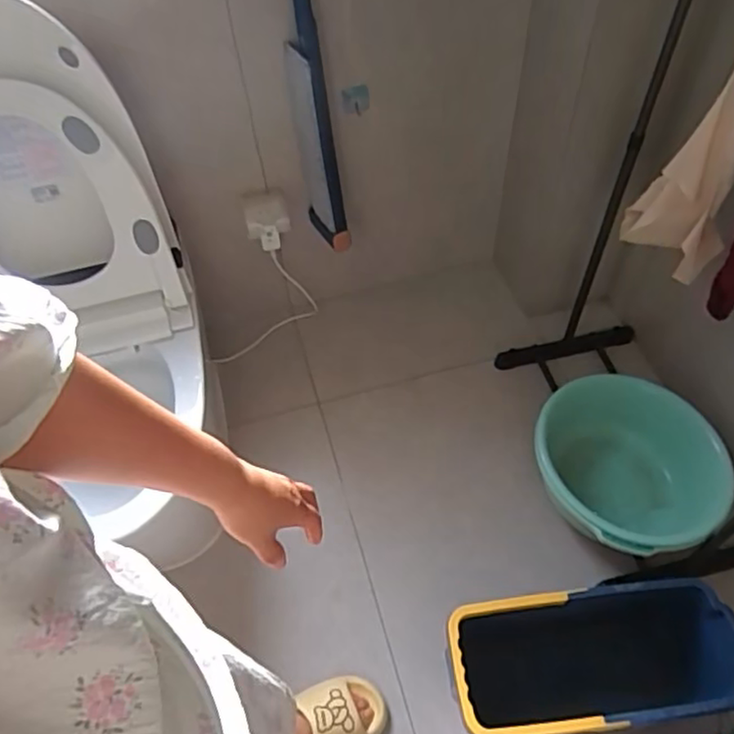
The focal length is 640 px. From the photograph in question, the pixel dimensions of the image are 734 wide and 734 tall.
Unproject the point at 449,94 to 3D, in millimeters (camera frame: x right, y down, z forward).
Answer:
(183, -602, 1387)

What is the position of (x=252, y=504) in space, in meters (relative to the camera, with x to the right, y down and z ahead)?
(-0.090, 0.108, 0.507)

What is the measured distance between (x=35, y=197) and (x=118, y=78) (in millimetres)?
309

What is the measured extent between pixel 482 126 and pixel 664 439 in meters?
0.812

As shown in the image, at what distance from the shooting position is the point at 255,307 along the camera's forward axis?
1705 millimetres

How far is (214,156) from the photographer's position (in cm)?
142.9

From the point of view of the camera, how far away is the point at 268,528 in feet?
1.759

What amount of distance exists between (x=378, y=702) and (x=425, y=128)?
1221 millimetres

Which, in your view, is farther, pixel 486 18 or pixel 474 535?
pixel 474 535

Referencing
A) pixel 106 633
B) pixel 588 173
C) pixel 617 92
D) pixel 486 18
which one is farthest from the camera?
pixel 588 173

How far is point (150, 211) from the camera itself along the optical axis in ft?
3.715

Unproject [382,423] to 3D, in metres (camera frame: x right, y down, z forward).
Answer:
(0.037, 0.136, 1.568)

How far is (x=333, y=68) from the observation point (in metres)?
1.308

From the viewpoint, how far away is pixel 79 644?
25.6cm

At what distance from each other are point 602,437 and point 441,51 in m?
0.870

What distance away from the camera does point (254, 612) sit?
49.84 inches

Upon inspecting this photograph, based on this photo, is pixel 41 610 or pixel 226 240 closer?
pixel 41 610

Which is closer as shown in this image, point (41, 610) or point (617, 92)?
point (41, 610)

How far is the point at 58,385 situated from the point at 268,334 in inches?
55.11

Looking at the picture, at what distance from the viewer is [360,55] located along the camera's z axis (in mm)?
1269

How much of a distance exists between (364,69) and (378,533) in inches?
38.77

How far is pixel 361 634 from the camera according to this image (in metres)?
1.263

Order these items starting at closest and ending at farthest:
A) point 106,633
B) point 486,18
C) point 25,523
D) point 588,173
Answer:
point 25,523 → point 106,633 → point 486,18 → point 588,173
